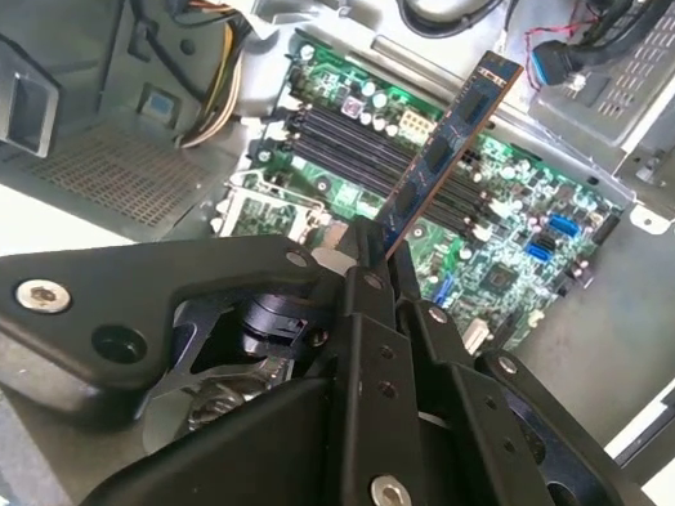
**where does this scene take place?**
it's inside an open metal computer case.

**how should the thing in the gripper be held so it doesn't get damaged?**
hold it gently by its edges and avoid touching the metal contacts or bending it.

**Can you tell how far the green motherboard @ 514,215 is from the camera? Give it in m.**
0.349 m

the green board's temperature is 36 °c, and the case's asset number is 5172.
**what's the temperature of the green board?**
the green board is at 36 °c.

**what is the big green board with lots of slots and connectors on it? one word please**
motherboard

